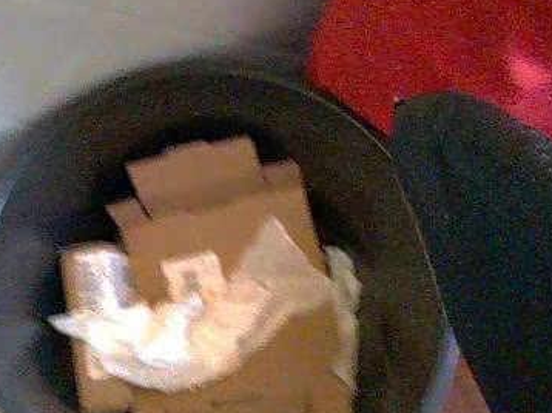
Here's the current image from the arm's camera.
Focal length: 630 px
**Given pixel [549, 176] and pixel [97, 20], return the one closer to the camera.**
pixel [549, 176]

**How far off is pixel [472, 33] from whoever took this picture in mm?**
roughly 295 mm

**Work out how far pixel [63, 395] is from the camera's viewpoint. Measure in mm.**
roughly 442 mm

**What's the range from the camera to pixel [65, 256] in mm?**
roughly 465 mm

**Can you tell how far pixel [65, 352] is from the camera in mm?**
roughly 467 mm

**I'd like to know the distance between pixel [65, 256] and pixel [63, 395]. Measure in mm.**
roughly 101 mm

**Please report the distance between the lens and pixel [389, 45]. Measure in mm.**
roughly 342 mm

